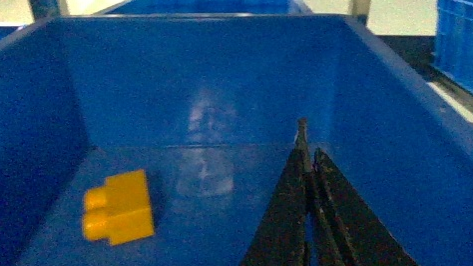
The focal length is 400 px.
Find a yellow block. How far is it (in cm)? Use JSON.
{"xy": [121, 206], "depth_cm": 35.2}
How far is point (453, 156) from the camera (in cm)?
21.7
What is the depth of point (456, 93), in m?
0.840
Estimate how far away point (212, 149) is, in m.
0.500
